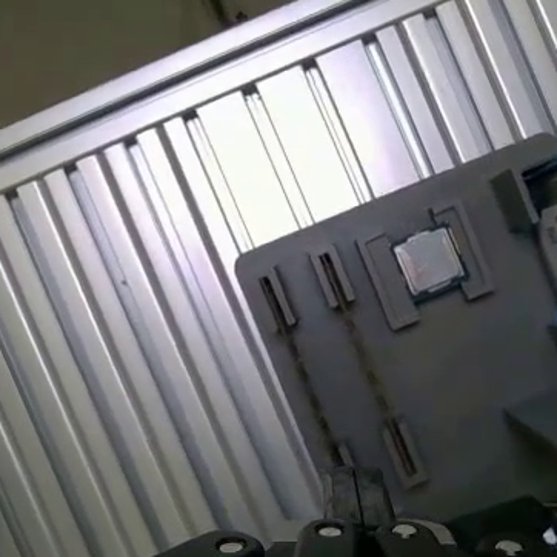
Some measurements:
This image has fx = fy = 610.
Operator: The gripper's maximum opening is 5 centimeters. Is the square chip narrow enough to go between the fingers?
Robot: Yep.
Operator: in this photo, which way does the ram have to slide to end up at the square chip: right or left?
Robot: Right.
Operator: With the square chip as the fixed target, is the ram moved down or up in the image?
Robot: Up.
